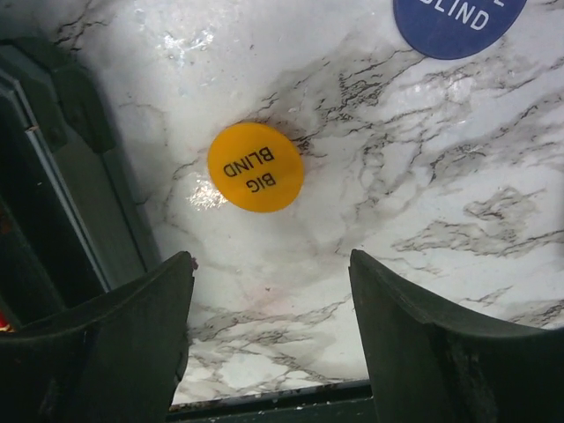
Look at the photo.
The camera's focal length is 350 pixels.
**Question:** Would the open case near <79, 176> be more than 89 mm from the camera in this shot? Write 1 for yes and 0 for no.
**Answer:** 1

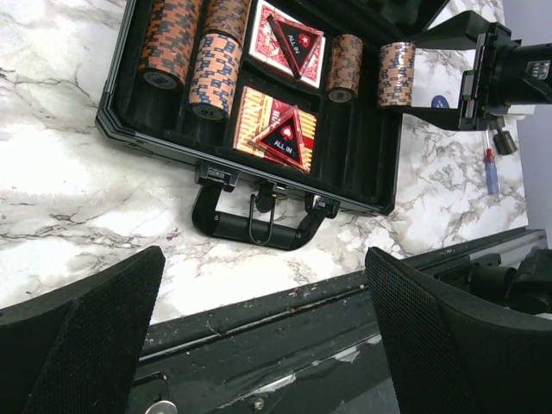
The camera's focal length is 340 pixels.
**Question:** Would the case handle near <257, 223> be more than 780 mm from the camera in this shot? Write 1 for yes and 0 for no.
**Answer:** 0

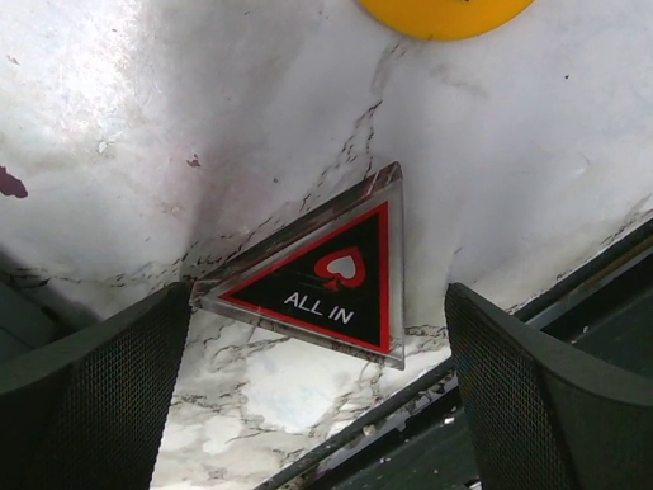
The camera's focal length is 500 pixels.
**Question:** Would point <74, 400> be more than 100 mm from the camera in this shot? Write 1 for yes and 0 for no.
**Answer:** 0

